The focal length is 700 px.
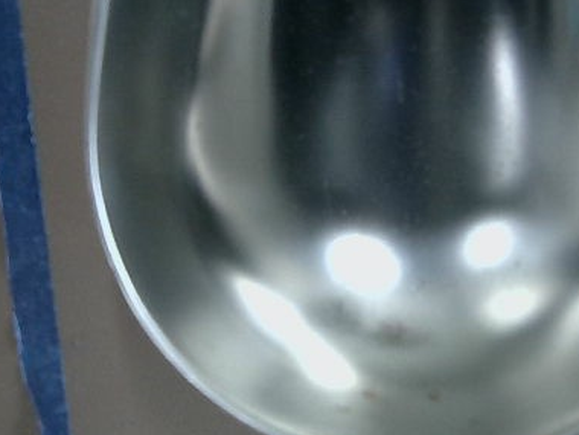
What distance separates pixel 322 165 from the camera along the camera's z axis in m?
0.121

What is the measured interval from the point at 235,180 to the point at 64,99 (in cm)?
6.3

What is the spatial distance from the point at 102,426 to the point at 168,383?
0.020m

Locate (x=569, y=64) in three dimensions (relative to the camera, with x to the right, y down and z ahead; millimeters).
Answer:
(48, -26, 119)

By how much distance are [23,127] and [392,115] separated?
0.089 metres

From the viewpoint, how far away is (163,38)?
123mm

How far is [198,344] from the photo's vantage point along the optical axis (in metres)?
0.116

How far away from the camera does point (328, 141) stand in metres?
0.122

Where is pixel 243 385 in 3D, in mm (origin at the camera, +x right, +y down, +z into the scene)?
(-7, 27, 113)

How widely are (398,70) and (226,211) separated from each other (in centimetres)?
3.8

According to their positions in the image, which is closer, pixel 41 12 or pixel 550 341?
pixel 550 341

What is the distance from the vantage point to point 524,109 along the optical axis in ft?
0.388

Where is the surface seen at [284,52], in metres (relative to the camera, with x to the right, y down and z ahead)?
(-0.001, -0.029, 0.123)

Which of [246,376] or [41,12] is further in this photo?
[41,12]

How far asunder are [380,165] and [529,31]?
0.114 feet

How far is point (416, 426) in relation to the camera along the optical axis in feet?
0.355

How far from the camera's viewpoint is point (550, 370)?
0.111m

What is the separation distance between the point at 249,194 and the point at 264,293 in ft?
0.056

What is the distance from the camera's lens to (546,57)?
11.9cm

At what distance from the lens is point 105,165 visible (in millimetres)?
119
